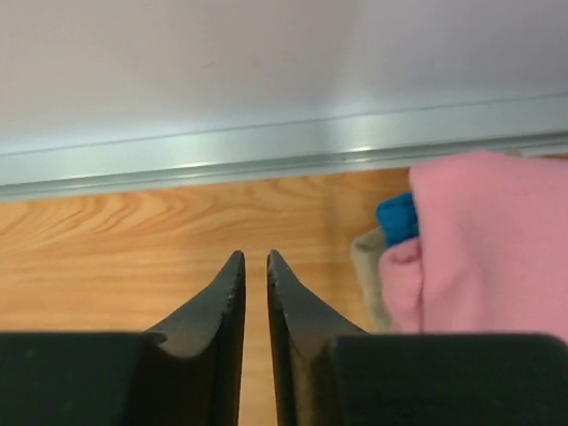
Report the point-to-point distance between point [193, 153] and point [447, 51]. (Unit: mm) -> 144
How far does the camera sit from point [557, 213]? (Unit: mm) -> 154
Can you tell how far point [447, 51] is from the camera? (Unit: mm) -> 199
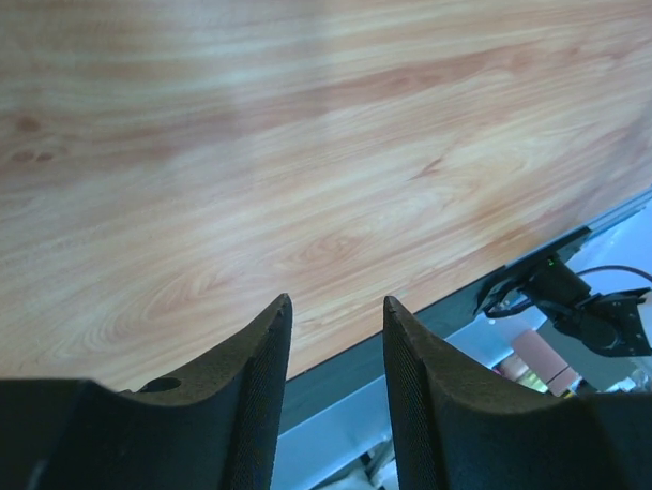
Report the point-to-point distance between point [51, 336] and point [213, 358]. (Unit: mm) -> 135
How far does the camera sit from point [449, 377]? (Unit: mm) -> 76
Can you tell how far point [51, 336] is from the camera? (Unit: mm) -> 183
